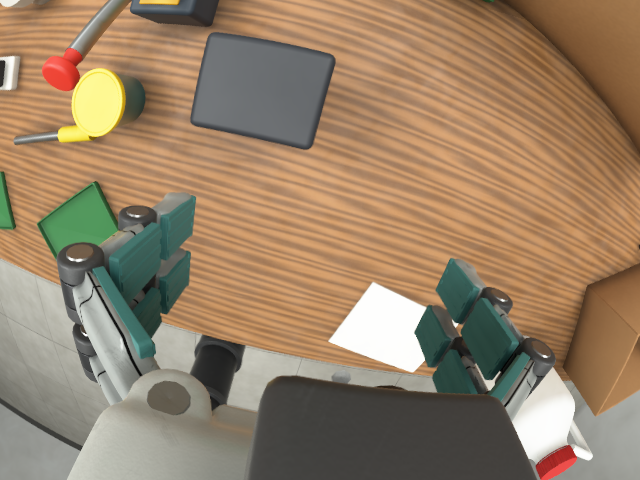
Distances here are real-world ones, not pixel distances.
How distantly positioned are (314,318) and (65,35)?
0.722 meters

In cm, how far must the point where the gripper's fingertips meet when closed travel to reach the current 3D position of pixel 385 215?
38.1

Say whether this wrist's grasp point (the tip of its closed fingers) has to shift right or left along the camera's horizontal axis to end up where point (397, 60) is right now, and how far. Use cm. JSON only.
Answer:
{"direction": "right", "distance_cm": 11.5}

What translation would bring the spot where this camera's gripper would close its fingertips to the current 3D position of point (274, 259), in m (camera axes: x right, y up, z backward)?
(-0.076, -0.018, -0.395)

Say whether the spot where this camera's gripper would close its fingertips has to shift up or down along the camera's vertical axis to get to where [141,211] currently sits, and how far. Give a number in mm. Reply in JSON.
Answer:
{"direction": "up", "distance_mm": 25}

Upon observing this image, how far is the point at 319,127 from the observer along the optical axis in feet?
1.485

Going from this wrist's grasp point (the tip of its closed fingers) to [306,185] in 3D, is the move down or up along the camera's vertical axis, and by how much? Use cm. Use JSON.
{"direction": "up", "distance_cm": 9.9}

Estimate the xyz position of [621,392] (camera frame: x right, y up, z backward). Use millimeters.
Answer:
(820, -415, -522)

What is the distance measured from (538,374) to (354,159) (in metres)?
0.425

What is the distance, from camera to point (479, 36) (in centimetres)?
38.4

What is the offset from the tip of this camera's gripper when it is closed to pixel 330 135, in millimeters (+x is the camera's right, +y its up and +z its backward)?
(17, 170, -309)

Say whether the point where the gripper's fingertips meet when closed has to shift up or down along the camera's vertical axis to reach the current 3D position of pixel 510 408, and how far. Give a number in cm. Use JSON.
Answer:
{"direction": "down", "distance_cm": 3.0}

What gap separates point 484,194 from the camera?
49.2cm

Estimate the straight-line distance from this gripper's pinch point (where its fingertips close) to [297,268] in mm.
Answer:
405

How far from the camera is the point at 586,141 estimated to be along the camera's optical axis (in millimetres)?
442

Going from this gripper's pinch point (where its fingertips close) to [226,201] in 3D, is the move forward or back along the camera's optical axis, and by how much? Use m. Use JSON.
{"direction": "forward", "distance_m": 0.351}

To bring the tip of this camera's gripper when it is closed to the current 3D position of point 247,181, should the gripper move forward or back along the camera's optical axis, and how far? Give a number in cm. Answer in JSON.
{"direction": "forward", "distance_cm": 33.8}

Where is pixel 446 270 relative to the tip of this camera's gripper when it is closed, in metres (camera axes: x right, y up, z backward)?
(0.063, 0.000, 0.004)

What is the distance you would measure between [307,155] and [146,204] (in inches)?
11.51

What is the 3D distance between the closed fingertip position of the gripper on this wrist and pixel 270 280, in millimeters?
425
